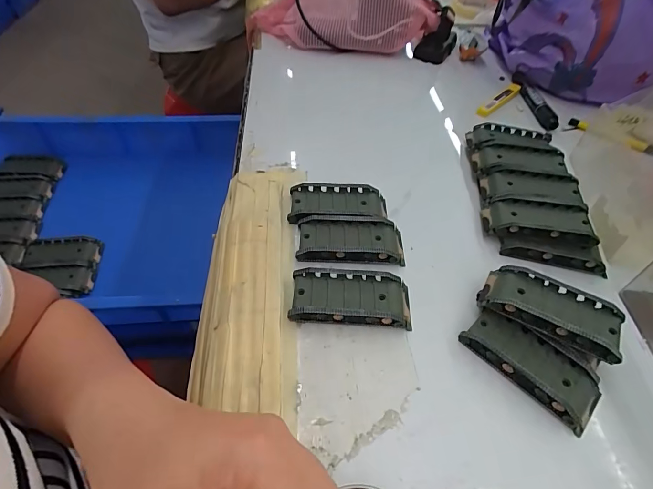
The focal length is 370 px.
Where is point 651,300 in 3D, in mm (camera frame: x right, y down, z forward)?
(286, 49, 328)

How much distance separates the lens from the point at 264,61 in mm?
726

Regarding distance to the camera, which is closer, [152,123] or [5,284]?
[5,284]

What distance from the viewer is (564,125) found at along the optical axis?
0.51 metres

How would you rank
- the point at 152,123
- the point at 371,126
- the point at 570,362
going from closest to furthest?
the point at 570,362, the point at 152,123, the point at 371,126

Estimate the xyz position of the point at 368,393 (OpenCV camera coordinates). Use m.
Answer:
(0.030, 0.107, 0.266)

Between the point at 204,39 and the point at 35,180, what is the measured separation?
482 millimetres

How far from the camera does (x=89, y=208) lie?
0.72m

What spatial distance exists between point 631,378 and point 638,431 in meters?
0.04

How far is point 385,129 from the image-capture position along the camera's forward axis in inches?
33.18

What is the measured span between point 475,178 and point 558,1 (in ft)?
0.99

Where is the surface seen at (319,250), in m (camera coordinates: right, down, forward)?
(-0.006, 0.005, 0.328)

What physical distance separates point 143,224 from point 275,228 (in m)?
0.52

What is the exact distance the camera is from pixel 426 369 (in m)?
0.28

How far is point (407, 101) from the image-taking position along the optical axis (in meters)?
0.73

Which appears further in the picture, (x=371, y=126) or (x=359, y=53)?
(x=371, y=126)

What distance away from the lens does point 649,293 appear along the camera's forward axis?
1.088 ft

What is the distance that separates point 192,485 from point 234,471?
0.059ft

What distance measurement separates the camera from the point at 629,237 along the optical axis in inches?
13.25

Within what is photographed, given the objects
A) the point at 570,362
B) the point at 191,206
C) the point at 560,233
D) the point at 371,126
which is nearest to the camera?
the point at 570,362

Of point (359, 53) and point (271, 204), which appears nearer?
point (271, 204)

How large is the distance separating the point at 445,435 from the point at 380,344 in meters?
0.07

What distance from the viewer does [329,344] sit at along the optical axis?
28.9 cm
